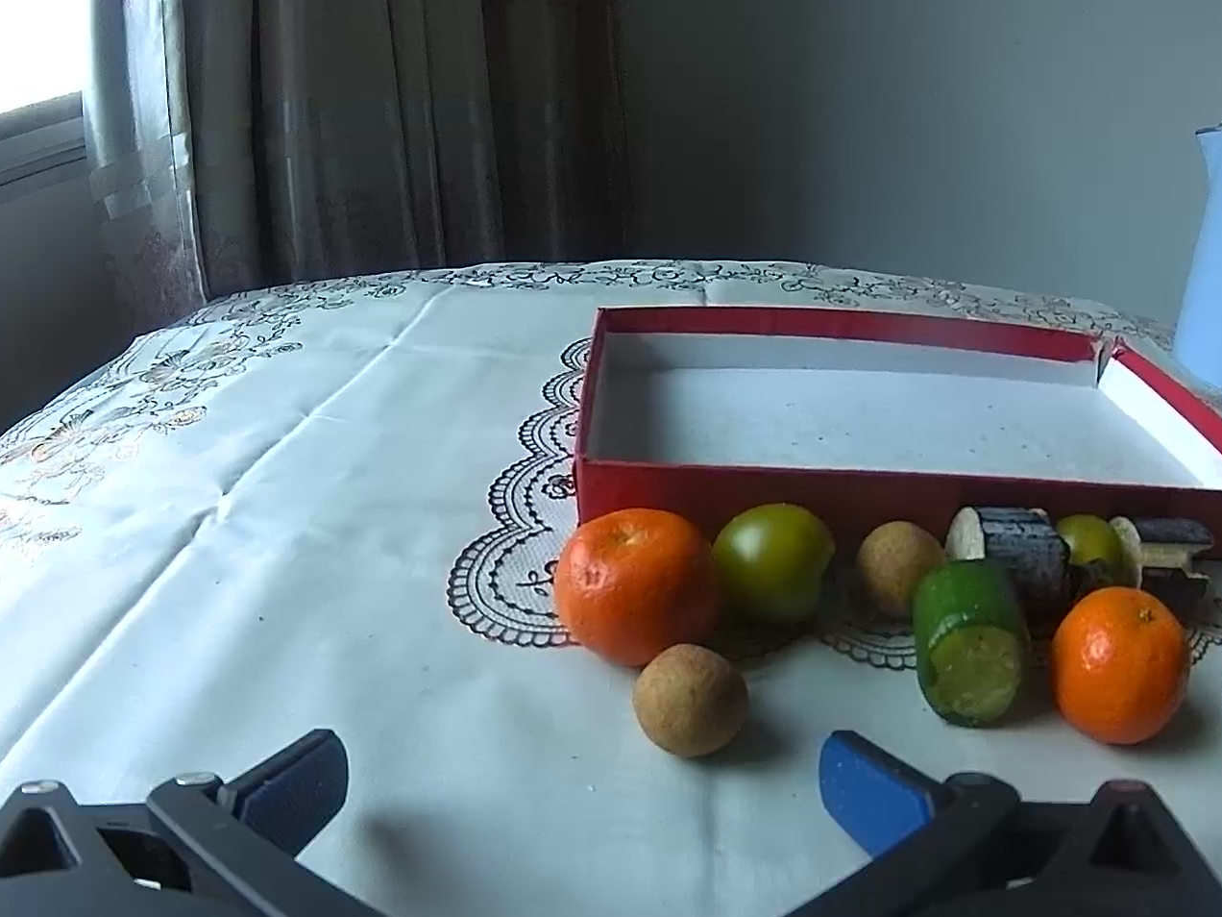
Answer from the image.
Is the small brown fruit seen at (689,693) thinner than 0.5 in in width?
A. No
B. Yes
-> A
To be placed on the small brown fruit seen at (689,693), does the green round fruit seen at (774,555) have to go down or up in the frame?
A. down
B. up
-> A
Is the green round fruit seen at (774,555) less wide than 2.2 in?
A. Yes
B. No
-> A
